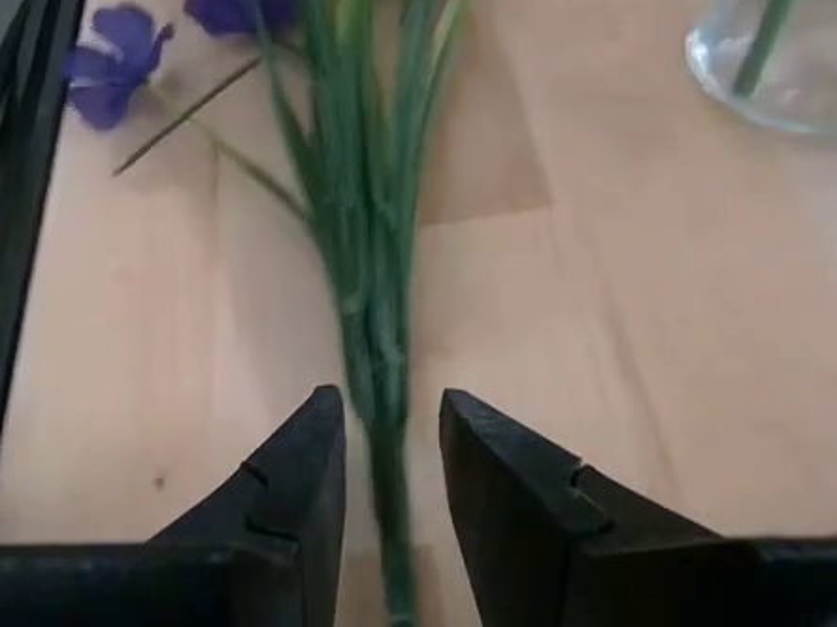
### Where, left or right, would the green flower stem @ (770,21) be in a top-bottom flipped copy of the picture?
right

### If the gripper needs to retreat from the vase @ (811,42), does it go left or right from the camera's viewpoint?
left

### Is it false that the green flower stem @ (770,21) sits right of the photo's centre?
no

